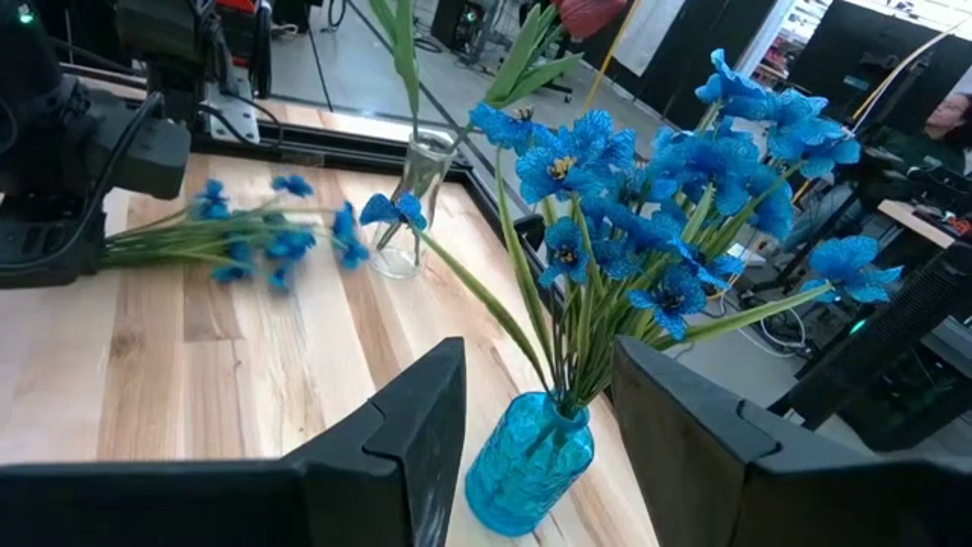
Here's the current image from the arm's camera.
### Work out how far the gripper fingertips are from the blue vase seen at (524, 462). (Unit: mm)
The gap is 215 mm.

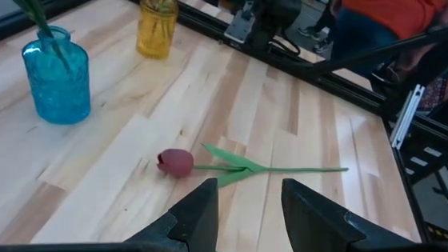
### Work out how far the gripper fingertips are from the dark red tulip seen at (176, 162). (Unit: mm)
The gap is 222 mm.

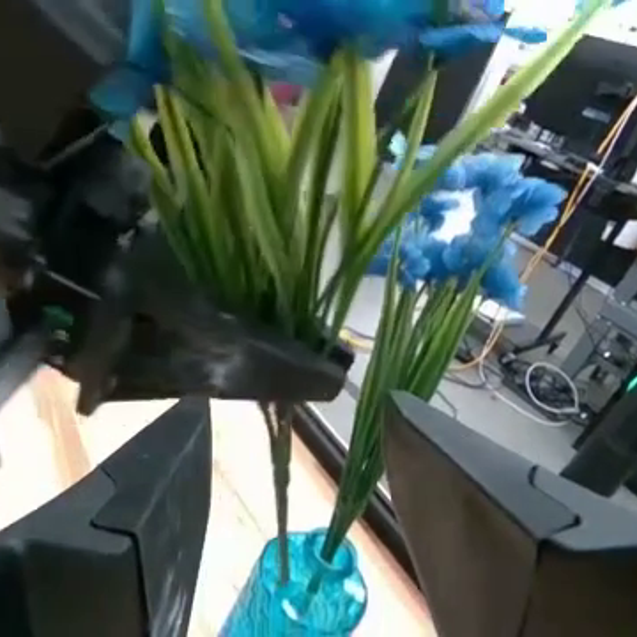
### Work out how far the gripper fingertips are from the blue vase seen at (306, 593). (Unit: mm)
The gap is 224 mm.

